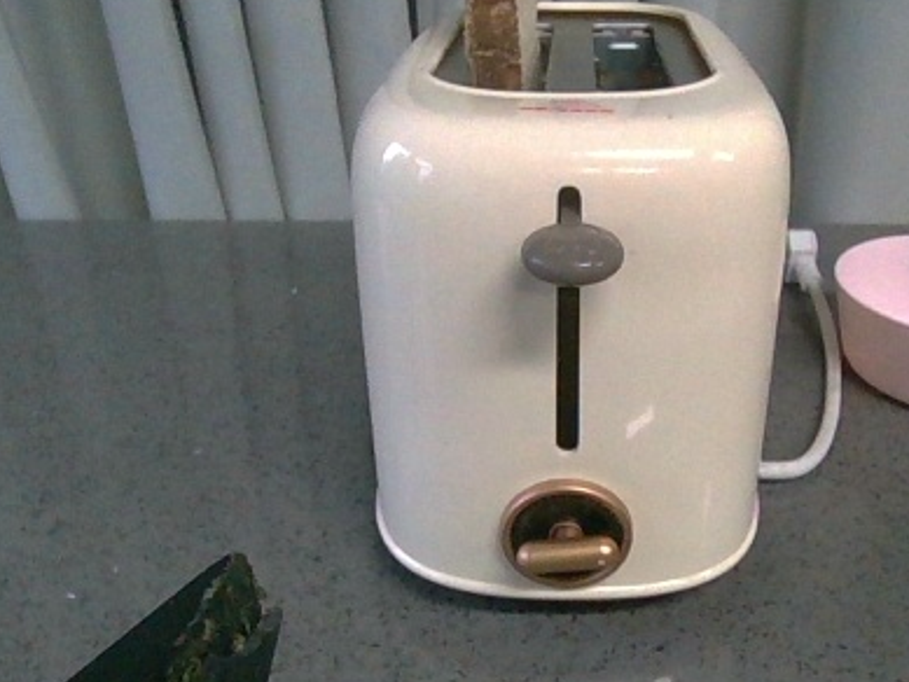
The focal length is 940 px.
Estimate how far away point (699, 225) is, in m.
0.240
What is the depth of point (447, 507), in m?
0.282
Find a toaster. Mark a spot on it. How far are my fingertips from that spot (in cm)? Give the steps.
Where the fingertips would meet: at (645, 540), depth ≈ 10.2 cm
Toaster: at (569, 241), depth ≈ 22.1 cm
Ahead = object depth - fingertip depth = 22.1 - 10.2 = 11.9 cm
Right of the fingertips ≈ -0.6 cm
Down from the fingertips ≈ -4.9 cm
Straight-line distance = sqrt(ahead^2 + right^2 + down^2) = sqrt(11.9^2 + (-0.6)^2 + (-4.9)^2) = 12.9 cm
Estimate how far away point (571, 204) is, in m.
0.234
